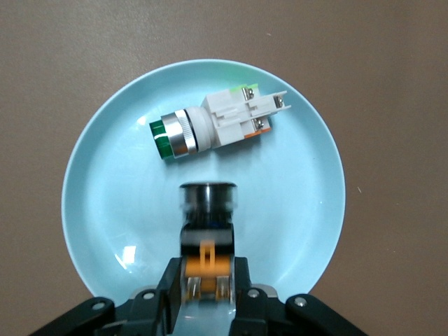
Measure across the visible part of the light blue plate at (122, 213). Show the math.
Actual span ≈ 18.1 cm
Opposite edges: (64, 184), (343, 178)
Span in pixels = sqrt((343 - 64)^2 + (184 - 178)^2) = 279 px
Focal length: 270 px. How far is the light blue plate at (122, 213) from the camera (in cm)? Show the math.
Depth = focal length * actual span / span in pixels = 270 * 18.1 / 279 = 17.5 cm
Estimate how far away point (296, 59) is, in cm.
19.9
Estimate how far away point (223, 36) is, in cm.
18.6
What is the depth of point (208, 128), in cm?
15.9
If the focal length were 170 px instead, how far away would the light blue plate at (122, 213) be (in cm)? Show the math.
Depth = focal length * actual span / span in pixels = 170 * 18.1 / 279 = 11.0 cm
